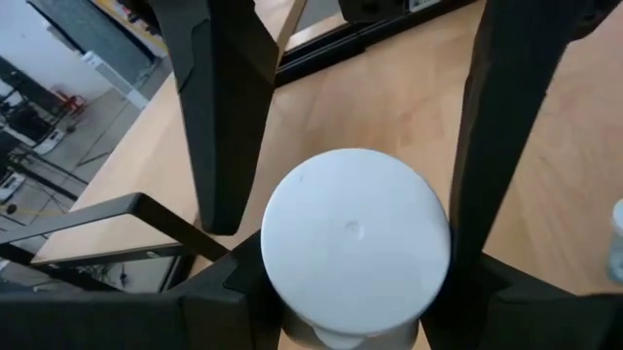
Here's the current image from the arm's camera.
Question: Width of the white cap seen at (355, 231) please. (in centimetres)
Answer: Approximately 3.8 cm

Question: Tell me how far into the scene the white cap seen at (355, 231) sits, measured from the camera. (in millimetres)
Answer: Approximately 62 mm

